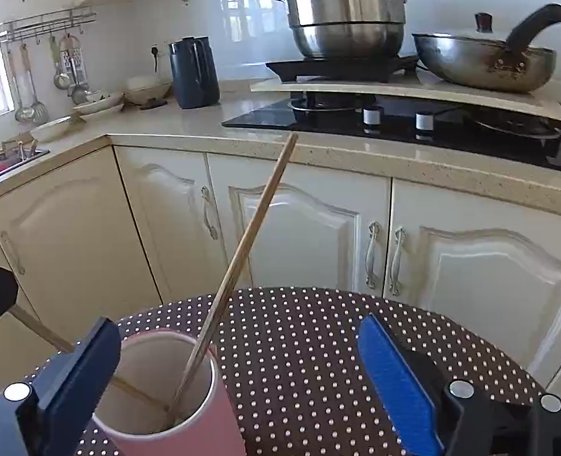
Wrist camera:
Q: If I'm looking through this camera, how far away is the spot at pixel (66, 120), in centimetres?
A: 105.4 cm.
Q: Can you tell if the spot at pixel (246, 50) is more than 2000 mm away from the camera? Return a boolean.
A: False
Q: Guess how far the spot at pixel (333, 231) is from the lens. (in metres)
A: 0.646 m.
